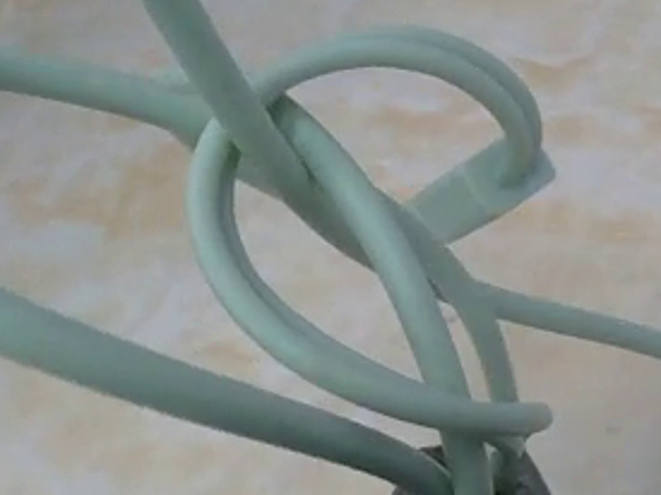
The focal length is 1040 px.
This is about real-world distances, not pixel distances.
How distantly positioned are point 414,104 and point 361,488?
12.9 centimetres

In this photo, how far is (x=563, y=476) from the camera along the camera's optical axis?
237 mm

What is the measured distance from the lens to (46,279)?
1.157 feet

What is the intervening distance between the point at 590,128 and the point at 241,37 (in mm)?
145

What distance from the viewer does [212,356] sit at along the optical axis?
0.304 meters

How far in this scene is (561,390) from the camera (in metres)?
0.252

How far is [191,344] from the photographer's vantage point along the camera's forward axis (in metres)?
0.310

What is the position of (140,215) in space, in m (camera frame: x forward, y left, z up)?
(0.353, 0.059, 0.010)

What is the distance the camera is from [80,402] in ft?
1.034

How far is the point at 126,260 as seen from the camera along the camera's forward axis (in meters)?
0.343

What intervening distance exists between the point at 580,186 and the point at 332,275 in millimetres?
75

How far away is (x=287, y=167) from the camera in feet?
0.405

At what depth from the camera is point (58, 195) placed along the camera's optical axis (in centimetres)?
37.6

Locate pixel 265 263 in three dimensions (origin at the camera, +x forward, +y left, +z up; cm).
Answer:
(31.7, 1.8, -0.5)

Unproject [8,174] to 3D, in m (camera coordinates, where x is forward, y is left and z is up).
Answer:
(0.394, 0.111, 0.025)
